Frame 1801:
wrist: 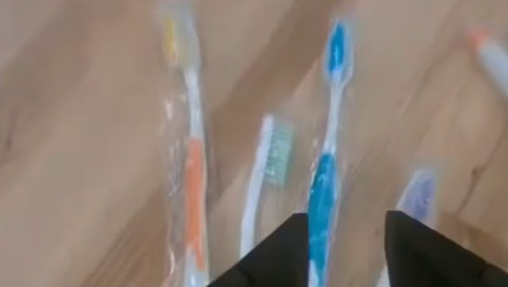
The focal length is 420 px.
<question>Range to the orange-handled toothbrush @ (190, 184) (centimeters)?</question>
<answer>20.3 cm</answer>
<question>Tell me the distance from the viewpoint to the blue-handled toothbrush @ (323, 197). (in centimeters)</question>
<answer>19.3 cm</answer>
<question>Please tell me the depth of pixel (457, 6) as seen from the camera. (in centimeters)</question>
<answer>20.8 cm</answer>
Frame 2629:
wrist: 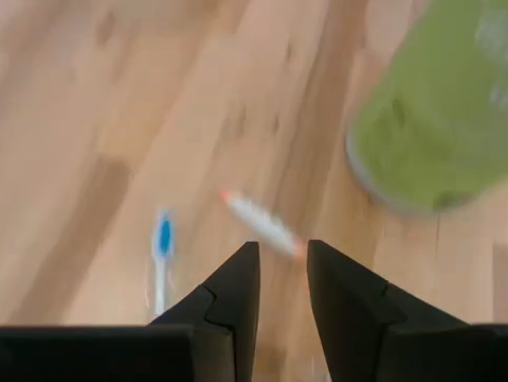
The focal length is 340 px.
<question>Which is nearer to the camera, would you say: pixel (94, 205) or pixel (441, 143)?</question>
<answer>pixel (441, 143)</answer>
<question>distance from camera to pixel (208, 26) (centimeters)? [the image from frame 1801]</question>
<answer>22.2 cm</answer>
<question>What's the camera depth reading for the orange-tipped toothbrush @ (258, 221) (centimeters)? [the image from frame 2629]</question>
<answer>23.7 cm</answer>
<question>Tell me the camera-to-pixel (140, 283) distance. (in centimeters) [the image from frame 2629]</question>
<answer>21.1 cm</answer>
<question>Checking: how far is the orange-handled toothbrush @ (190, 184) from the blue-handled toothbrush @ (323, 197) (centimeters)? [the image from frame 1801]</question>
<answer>6.4 cm</answer>
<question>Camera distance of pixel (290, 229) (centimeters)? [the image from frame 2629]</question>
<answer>23.9 cm</answer>
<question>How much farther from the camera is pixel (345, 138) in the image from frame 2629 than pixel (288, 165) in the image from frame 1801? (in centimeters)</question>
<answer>7.6 cm</answer>
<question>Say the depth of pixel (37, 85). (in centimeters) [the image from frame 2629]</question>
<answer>26.1 cm</answer>
